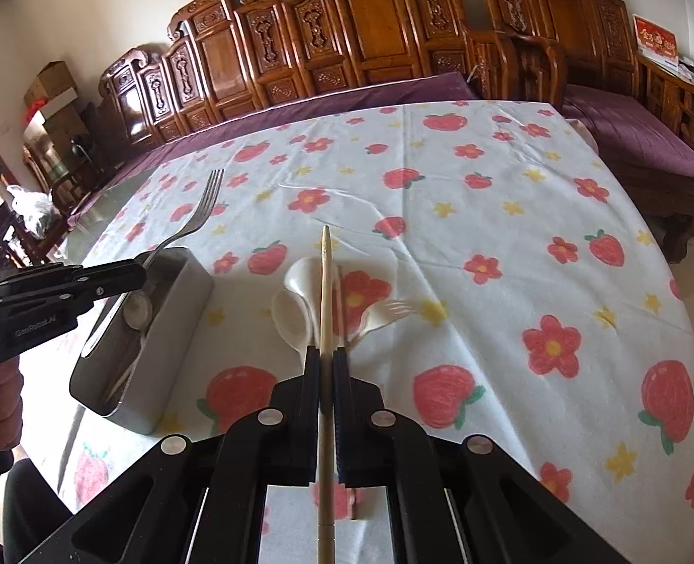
Going straight from the carved wooden bench at 378,42 to the point at 458,371 covers 122 cm.
The z-distance from the camera to the point at 232,124 is 116 cm.
Of the two, the steel tray at 167,344 and the white cloth at 479,223, the one nearest the camera is the steel tray.
The distance between the camera and the carved wooden bench at 378,42 comes out to 93 cm.
Measured from the camera, the point at 492,145 is 40 cm away.
Measured point to point, the point at 492,145 and the steel tray at 167,344 are 50 cm apart.
The direct distance between the white cloth at 479,223 and the point at 232,124 works out to 123 cm.
